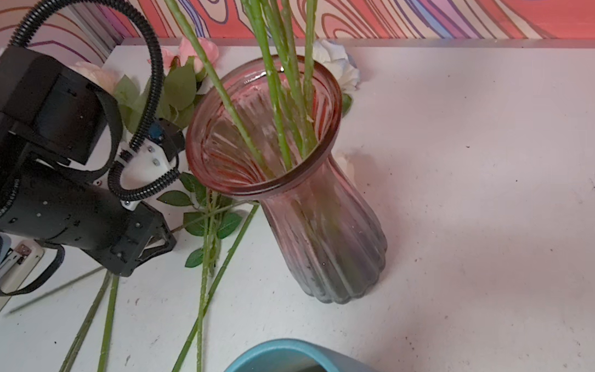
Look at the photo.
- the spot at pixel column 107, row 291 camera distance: 50 cm
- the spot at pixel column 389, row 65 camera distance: 54 cm
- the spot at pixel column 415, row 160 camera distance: 44 cm
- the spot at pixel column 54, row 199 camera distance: 34 cm
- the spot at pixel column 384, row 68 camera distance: 54 cm
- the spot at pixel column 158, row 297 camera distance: 47 cm
